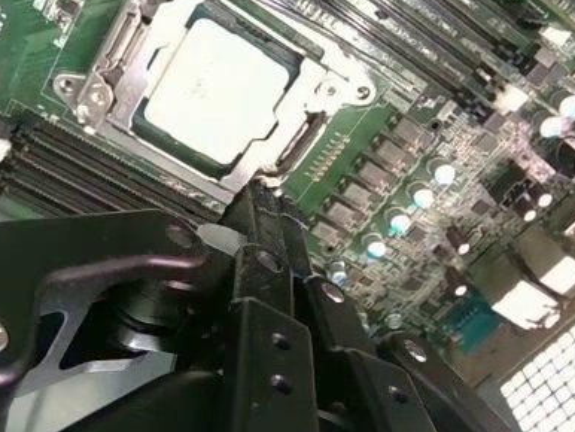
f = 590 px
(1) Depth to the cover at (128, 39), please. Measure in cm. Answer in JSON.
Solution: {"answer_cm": 20.1}
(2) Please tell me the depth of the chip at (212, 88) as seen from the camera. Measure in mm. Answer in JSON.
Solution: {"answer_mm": 210}
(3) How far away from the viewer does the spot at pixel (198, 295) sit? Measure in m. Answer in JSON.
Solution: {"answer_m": 0.109}
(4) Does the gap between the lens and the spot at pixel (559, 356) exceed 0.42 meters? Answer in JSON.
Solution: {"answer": false}
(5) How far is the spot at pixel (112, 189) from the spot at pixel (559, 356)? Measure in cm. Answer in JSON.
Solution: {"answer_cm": 18.9}
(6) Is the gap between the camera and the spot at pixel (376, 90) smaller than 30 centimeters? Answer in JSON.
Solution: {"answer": true}
